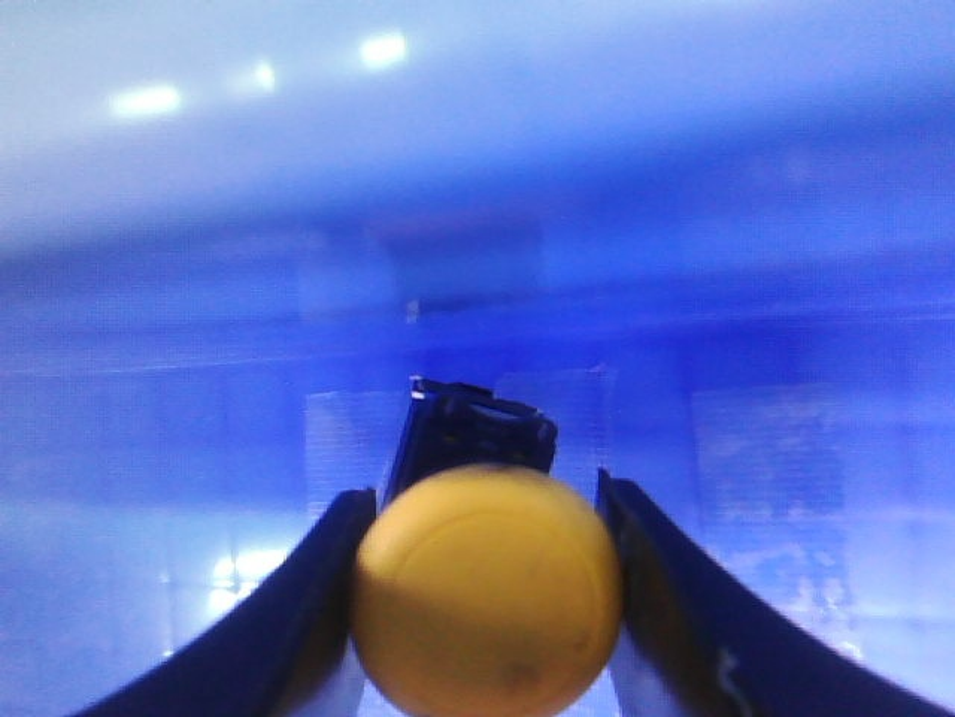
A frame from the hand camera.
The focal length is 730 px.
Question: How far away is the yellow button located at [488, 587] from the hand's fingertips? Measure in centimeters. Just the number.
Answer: 2.3

